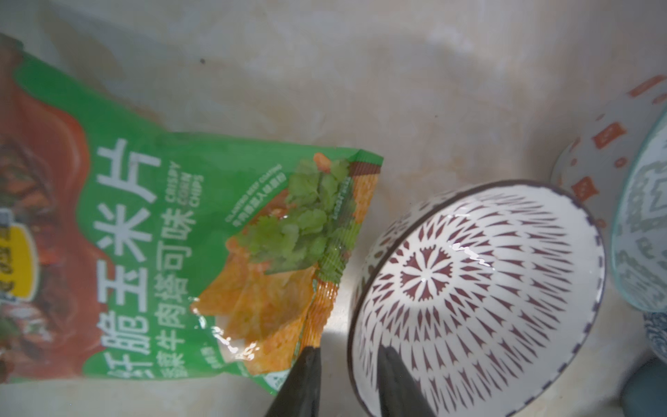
Seen from the wrist camera, the snack bag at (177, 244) is offset from the fingertips by 0.054 m to the left.
In the pointing direction, the distance still to close between the jaws and the white lattice bowl at (478, 291) is 0.039 m.
Horizontally, the white lattice bowl at (478, 291) is offset from the gripper to the right.
Seen from the camera, the snack bag lies at a depth of 0.078 m.
